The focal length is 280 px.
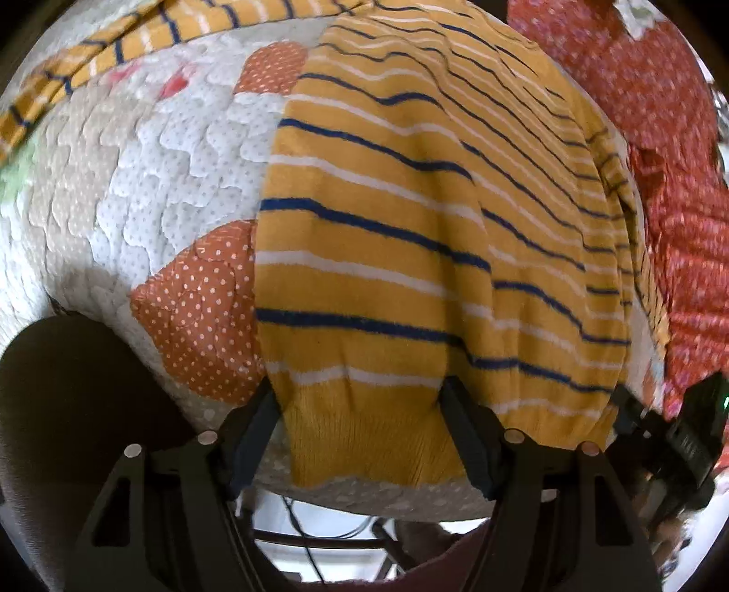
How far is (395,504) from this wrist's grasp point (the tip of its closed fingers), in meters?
0.100

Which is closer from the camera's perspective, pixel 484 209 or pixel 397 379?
pixel 397 379

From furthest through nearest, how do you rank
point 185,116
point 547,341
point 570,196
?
point 570,196
point 547,341
point 185,116

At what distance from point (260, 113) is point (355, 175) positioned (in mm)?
61

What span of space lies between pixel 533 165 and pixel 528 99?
0.096 m

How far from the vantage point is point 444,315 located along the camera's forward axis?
4.46 inches

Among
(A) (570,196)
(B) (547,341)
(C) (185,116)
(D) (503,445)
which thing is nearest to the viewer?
(D) (503,445)

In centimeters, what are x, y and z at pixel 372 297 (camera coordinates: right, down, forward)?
(0.4, -0.4, 10.7)

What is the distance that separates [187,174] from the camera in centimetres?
9.6

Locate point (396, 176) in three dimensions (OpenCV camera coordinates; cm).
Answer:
(1.5, -5.8, 11.4)

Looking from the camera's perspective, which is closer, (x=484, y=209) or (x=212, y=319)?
(x=212, y=319)

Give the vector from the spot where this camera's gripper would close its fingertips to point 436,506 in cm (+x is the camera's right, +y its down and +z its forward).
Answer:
(5.2, 10.4, 2.3)

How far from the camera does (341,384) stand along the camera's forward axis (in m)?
0.104

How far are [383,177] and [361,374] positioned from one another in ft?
0.271

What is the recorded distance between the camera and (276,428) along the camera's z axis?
0.397 feet

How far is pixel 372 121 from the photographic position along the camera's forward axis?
4.46 inches

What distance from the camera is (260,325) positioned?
98 millimetres

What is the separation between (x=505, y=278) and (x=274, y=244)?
4.24 inches

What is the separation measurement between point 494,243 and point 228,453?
0.477 ft

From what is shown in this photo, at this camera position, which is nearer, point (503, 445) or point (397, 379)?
point (503, 445)

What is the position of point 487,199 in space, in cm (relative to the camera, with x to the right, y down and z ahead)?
(6.7, -5.7, 13.1)

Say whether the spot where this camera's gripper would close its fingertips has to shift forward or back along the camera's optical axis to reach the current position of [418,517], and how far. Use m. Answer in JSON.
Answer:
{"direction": "forward", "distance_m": 0.030}

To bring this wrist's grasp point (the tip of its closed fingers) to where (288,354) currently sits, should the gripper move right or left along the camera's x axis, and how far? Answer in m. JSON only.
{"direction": "left", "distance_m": 0.027}

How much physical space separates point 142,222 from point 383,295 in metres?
0.112

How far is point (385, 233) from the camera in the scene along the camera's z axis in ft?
0.361

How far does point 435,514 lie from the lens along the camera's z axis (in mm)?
160

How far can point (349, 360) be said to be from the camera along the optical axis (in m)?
0.105
